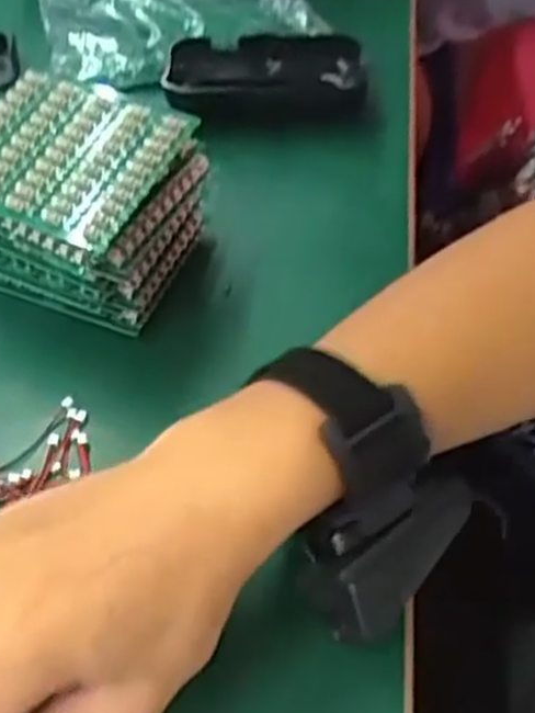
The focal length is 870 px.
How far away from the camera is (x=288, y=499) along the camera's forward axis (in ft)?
0.87

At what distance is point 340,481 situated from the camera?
0.912 feet

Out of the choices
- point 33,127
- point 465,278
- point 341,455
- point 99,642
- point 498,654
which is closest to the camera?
point 99,642

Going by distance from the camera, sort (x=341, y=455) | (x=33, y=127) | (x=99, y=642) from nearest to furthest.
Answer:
1. (x=99, y=642)
2. (x=341, y=455)
3. (x=33, y=127)

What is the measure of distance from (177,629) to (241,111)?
1.080 ft

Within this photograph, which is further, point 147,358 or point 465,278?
point 147,358

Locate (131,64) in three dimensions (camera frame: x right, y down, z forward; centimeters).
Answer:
(-8.2, -17.2, 51.8)

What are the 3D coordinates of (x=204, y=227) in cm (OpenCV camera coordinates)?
(-3.2, -6.3, 43.5)

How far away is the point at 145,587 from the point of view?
0.24 m

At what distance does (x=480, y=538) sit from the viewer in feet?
2.69

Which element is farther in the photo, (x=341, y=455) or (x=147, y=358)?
(x=147, y=358)

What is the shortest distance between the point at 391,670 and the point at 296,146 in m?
0.29

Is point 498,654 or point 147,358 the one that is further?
point 498,654

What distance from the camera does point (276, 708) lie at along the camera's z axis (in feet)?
0.97

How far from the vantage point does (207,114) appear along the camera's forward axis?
0.49 meters

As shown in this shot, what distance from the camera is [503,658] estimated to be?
482 mm

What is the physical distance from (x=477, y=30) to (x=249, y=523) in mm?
974

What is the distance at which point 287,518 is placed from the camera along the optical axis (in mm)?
265

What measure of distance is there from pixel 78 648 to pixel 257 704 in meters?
0.09

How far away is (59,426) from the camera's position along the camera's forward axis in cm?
37.1

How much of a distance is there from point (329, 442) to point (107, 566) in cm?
7.9

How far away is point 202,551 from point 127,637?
0.03 m

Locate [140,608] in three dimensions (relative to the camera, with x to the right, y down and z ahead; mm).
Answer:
(-37, 72, 243)
